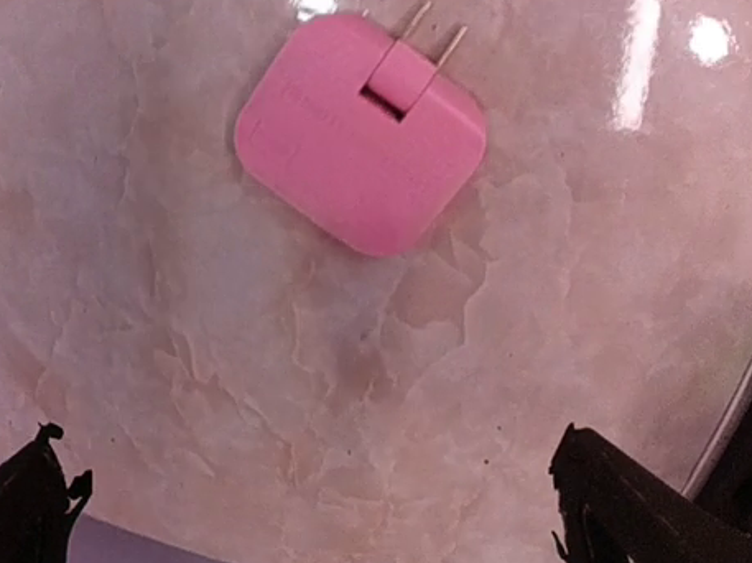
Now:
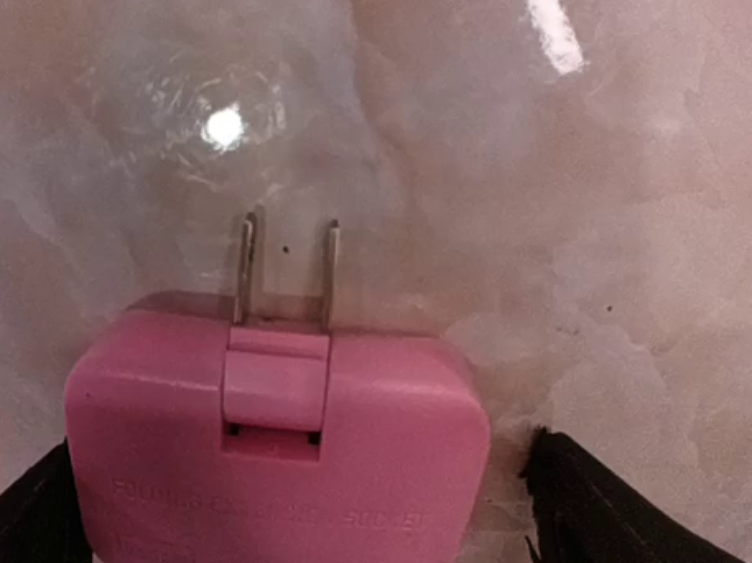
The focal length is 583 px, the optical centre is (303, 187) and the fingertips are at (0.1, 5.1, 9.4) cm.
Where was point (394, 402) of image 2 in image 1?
[449, 115]
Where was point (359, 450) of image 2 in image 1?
[421, 129]
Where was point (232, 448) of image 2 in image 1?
[361, 96]
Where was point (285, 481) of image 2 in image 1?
[377, 125]
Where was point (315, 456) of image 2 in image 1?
[398, 121]
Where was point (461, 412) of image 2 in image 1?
[475, 137]
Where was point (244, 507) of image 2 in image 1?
[348, 128]
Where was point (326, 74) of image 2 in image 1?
out of view
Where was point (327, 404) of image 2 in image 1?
[420, 98]
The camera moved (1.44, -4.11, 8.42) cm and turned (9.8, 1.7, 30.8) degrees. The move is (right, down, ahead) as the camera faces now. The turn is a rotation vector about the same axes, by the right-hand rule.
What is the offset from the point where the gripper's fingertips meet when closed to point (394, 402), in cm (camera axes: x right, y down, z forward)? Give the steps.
Match in image 1: (449, 115)
Lens distortion: small
Corrected for the turn = (449, 115) rotated by (-9.8, -1.7, -30.8) degrees = (399, 152)
Shift in y = 152 − 402 = -250 px
Pixels from centre = 152 − 187 = -35 px
Depth = (focal length × move down − pixels from centre × move ahead) / shift = (583 × (-4.11) − (-35) × 8.42) / (-250) = (-2396.13 − (-294.7)) / (-250) = -2101.43 / (-250) = 8.4 cm
Right of the camera ≈ 1.4 cm
Down from the camera ≈ 3.3 cm
Offset = (right, down, depth) − fingertips = (1.4, 3.3, 8.4) − (0.1, 5.1, 9.4) = (1.3, -1.8, -1.0) cm
Is that point where the fingertips would close? no
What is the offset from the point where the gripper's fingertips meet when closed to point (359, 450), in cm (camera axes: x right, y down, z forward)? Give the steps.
Match in image 1: (421, 129)
Lens distortion: too large to triangulate
Depth by eye ≈ 7.8 cm
Right of the camera ≈ 0.8 cm
Down from the camera ≈ 3.8 cm
Offset = (right, down, depth) − fingertips = (0.8, 3.8, 7.8) − (0.1, 5.1, 9.4) = (0.7, -1.3, -1.6) cm
Is that point where the fingertips would close? no
